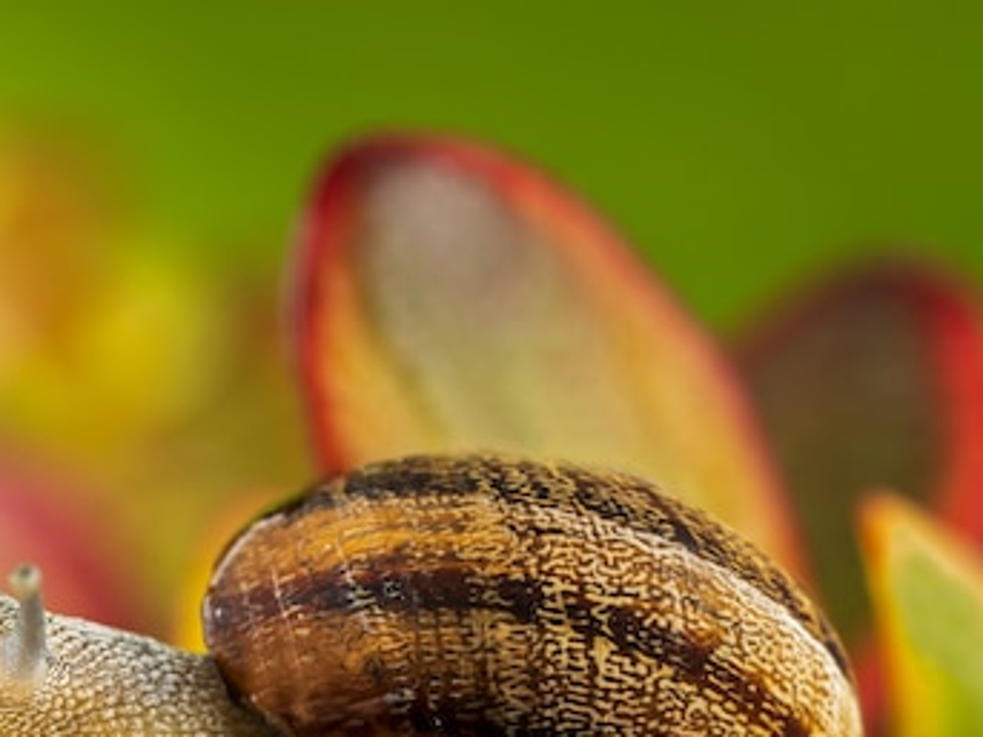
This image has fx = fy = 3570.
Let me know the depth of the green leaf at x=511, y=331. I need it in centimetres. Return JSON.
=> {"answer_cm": 10.5}
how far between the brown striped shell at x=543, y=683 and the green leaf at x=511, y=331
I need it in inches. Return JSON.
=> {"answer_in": 0.8}
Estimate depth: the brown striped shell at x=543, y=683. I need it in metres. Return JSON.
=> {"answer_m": 0.088}
